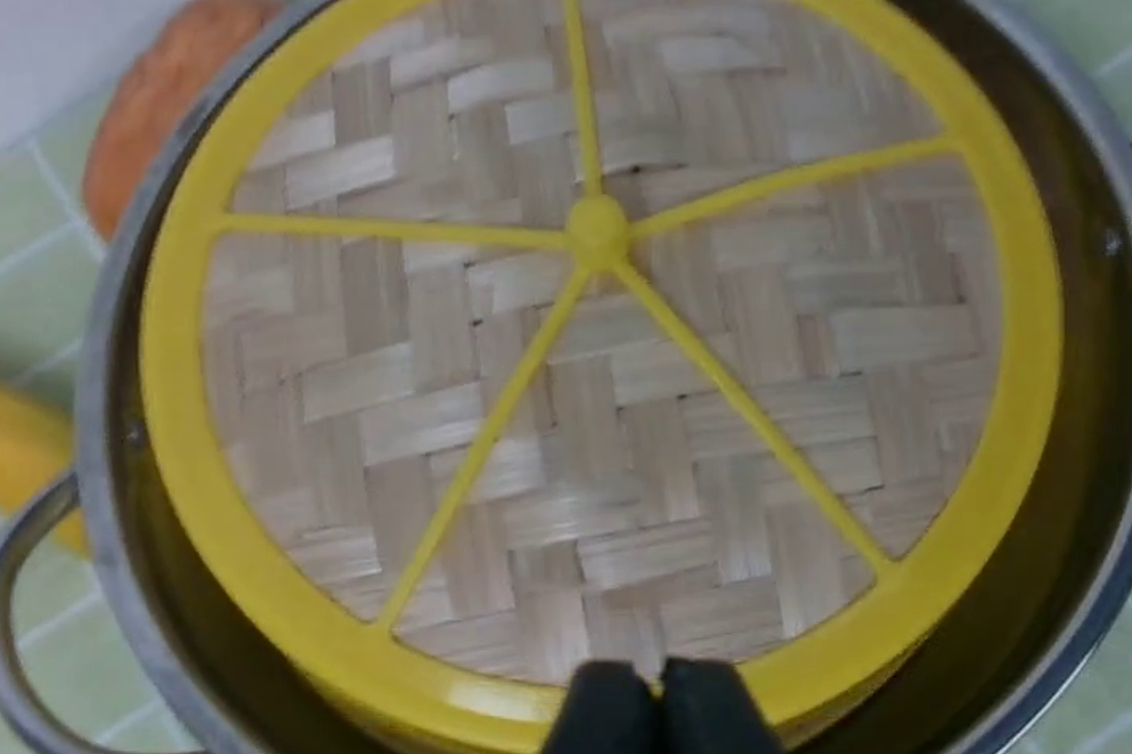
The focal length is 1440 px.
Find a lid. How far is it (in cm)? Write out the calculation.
Location: (600, 287)
Edges: (144, 383), (1058, 281)
Apparent size = sqrt((1058 - 144)**2 + (383 - 281)**2) = 920 px
True size ~ 20.9 cm
Depth = focal length * true size / apparent size = 1440 * 20.9 / 920 = 32.7 cm
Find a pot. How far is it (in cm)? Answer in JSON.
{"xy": [1005, 649], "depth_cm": 32.6}
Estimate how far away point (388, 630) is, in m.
0.299
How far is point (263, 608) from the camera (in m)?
0.303
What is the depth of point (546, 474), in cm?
30.4
